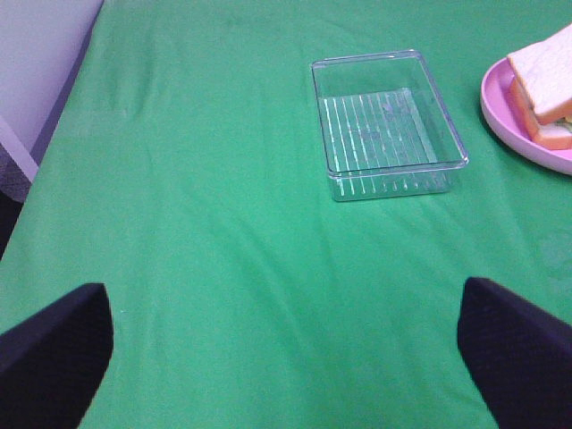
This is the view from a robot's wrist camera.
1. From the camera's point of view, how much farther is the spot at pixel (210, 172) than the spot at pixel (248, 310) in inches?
4.3
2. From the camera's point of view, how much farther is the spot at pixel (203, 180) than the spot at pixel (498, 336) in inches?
15.1
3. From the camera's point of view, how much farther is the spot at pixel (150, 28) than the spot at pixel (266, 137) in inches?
7.2
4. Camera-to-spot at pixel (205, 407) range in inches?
13.2
